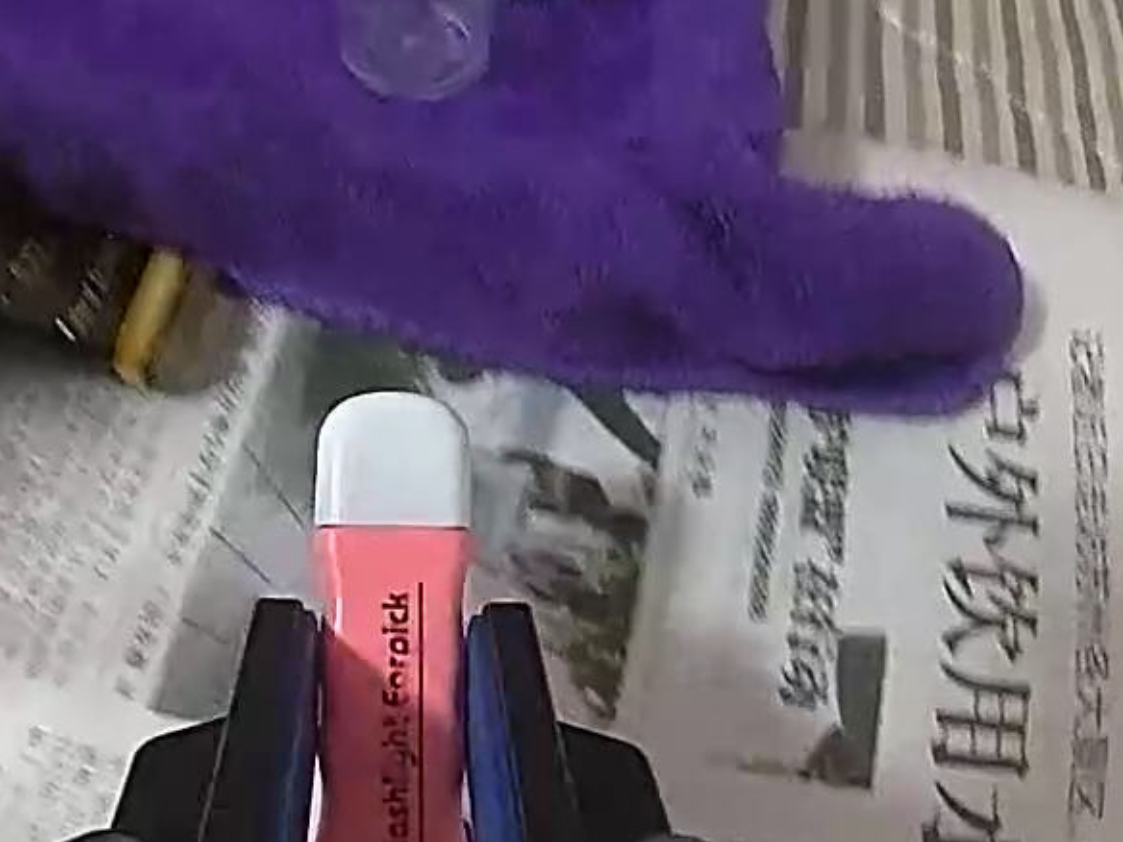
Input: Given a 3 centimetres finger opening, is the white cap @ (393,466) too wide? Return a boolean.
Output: False
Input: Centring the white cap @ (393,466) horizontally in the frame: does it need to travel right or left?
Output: right
